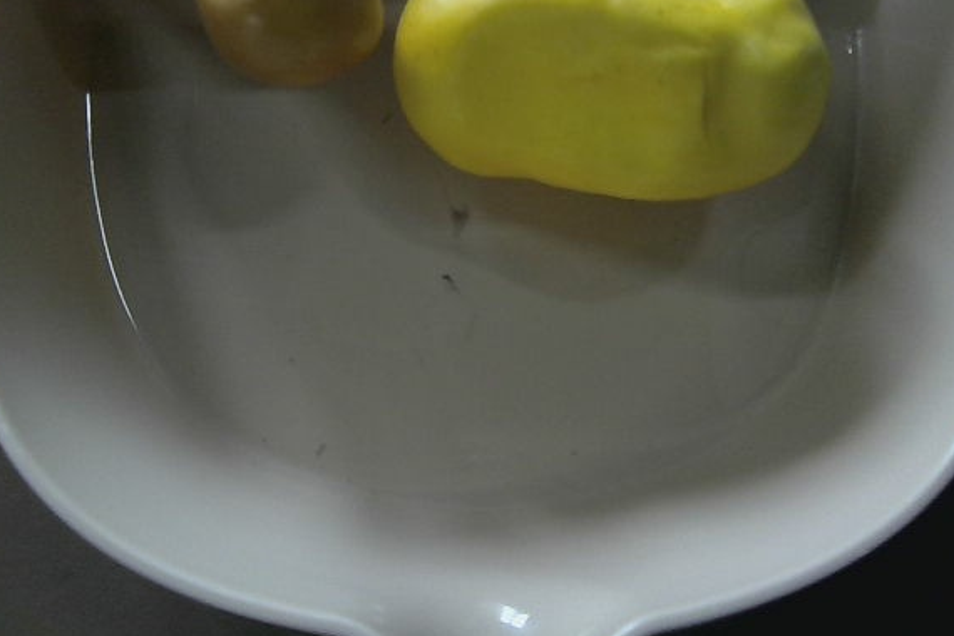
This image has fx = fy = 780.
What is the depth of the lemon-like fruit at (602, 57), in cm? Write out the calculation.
Real size ≈ 9.3 cm
Edge pixels: (398, 25), (827, 94)
Size in the image = sqrt((827 - 398)^2 + (94 - 25)^2) = 435 px
Depth = focal length * real size / size in the image = 780 * 9.3 / 435 = 16.7 cm
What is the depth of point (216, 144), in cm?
21.2
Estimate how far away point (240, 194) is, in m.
0.210
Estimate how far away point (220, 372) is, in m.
0.203
